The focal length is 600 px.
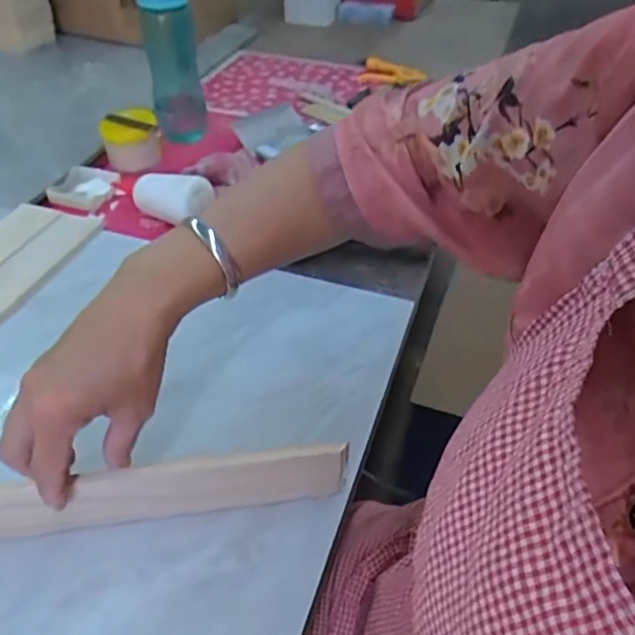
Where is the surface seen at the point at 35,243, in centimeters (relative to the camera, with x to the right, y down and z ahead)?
(-32.5, -8.5, 68.7)

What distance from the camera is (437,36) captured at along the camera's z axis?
4.730 feet

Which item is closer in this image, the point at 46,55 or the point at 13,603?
the point at 13,603

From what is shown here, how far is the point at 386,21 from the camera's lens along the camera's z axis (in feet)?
4.384

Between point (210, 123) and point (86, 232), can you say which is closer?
point (86, 232)

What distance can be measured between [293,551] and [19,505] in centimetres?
19.1

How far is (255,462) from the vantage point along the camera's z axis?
41.6 cm

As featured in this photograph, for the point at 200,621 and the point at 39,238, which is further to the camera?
the point at 39,238

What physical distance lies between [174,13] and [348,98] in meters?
0.359

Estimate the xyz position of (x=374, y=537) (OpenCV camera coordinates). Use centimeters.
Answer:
(4.9, 19.1, 51.6)

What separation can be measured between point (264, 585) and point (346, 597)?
109 millimetres

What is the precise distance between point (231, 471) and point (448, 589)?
0.226 metres

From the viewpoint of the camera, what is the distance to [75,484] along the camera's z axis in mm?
402

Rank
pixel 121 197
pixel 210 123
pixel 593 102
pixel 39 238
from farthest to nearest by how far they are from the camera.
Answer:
1. pixel 210 123
2. pixel 121 197
3. pixel 39 238
4. pixel 593 102

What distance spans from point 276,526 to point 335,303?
0.859 feet

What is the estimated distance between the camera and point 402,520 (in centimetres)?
52.9

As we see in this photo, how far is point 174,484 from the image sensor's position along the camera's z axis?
1.364 ft

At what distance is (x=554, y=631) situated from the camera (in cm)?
16.7

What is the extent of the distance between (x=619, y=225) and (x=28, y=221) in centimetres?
65.8

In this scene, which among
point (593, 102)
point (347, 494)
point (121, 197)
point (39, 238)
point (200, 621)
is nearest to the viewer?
point (593, 102)

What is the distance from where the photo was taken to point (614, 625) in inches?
6.00

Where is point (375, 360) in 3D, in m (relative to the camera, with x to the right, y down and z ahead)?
(0.055, 0.041, 0.567)

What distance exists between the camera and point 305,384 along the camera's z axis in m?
0.540
